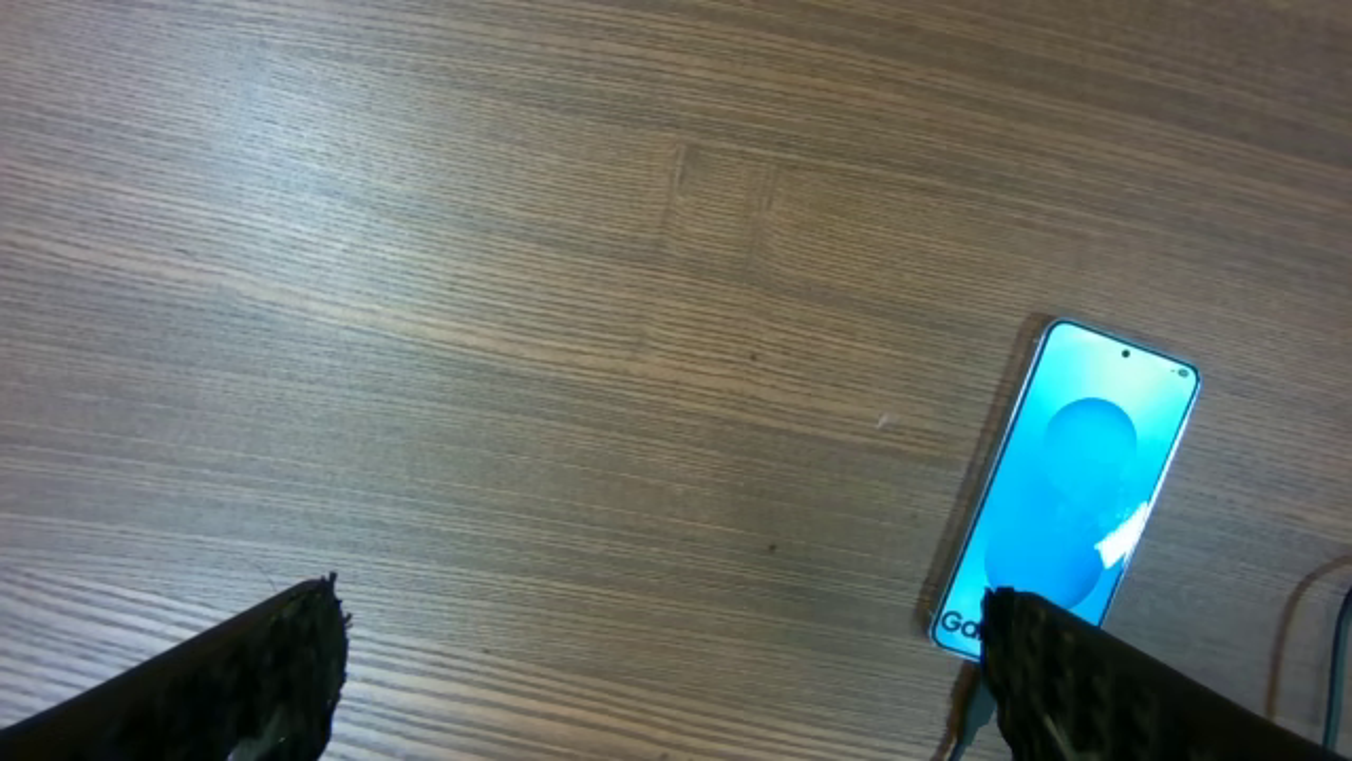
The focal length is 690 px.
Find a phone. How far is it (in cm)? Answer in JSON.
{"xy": [1101, 413], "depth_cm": 28.0}
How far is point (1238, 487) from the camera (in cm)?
29.4
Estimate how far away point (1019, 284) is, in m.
0.281
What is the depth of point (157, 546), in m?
0.274
